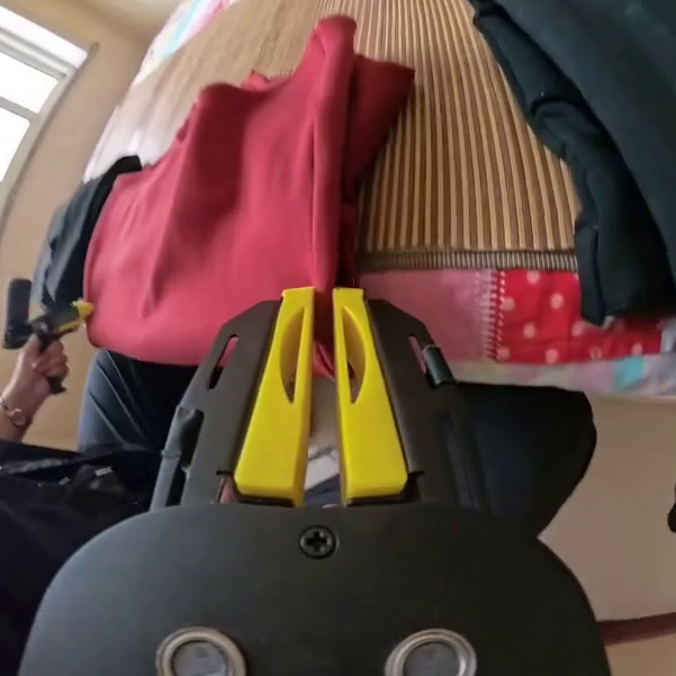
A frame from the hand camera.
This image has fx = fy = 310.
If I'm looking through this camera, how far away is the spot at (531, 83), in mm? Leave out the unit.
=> 145
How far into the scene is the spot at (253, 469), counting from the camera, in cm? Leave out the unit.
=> 6.5
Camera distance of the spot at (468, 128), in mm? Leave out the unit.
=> 196
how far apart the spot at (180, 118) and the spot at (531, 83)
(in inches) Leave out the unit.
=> 24.9
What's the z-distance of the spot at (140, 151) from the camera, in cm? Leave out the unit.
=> 59.0
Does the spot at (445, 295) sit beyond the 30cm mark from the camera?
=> no
